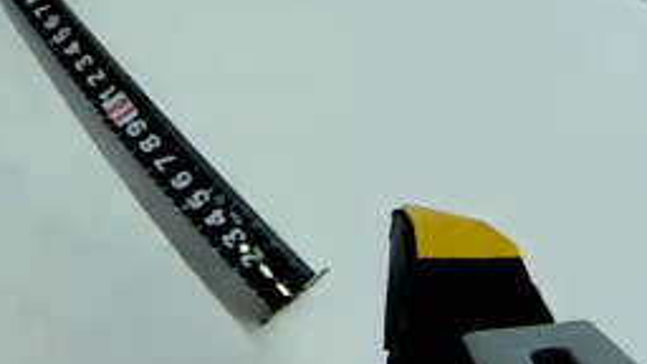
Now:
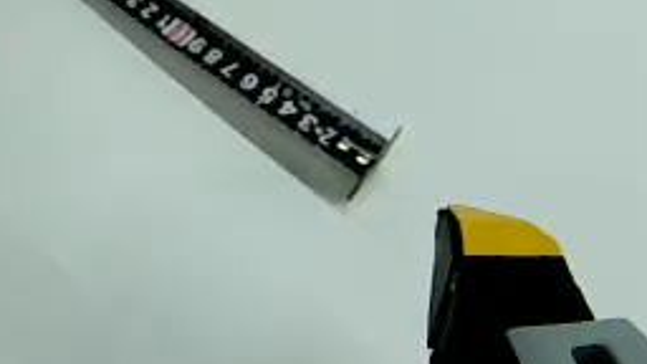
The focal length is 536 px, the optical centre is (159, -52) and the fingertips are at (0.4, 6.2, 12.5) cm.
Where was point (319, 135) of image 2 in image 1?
[243, 254]
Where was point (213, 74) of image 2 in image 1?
[145, 165]
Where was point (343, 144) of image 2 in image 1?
[266, 269]
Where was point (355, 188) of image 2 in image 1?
[268, 317]
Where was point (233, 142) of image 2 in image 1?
[154, 243]
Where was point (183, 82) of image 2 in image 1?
[116, 166]
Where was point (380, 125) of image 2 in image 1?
[306, 257]
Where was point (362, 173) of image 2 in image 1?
[278, 305]
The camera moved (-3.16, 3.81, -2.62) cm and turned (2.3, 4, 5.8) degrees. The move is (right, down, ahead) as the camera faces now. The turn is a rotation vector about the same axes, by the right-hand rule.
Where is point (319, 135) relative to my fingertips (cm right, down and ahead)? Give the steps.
Match in image 1: (243, 254)
Lens distortion: too large to triangulate
Estimated depth ~ 18.3 cm
Right of the camera ~ 5.9 cm
Down from the camera ~ 6.9 cm
From the fingertips = (right, down, depth) - fingertips = (5.9, 6.9, 18.3) - (0.4, 6.2, 12.5) = (5.5, 0.7, 5.8) cm
Would the fingertips close on that exact spot? no
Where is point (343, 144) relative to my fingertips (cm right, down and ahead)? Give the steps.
Match in image 1: (266, 269)
Lens distortion: too large to triangulate
Estimated depth ~ 17.9 cm
Right of the camera ~ 6.7 cm
Down from the camera ~ 7.2 cm
From the fingertips = (right, down, depth) - fingertips = (6.7, 7.2, 17.9) - (0.4, 6.2, 12.5) = (6.3, 1.0, 5.4) cm
Would the fingertips close on that exact spot? no
